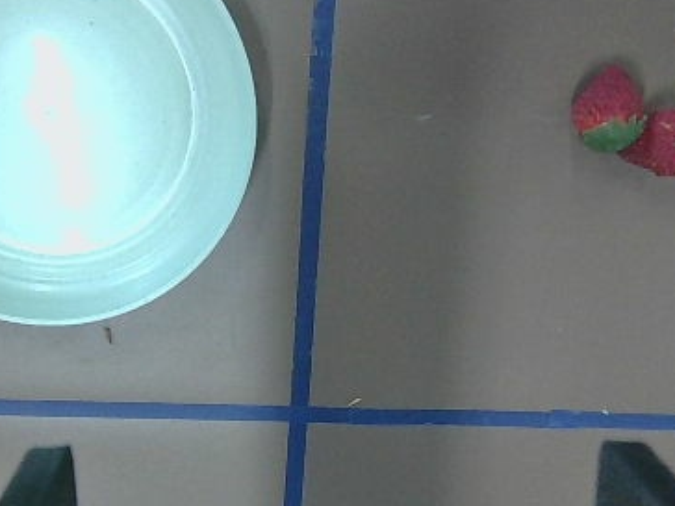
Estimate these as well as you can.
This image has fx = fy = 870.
How wide is the strawberry at pixel (605, 110), for grasping purposes?
roughly 32 mm
For this image, determine the depth of the strawberry at pixel (605, 110).
roughly 389 mm
What depth does the camera see the plate at pixel (32, 82) at?
roughly 398 mm
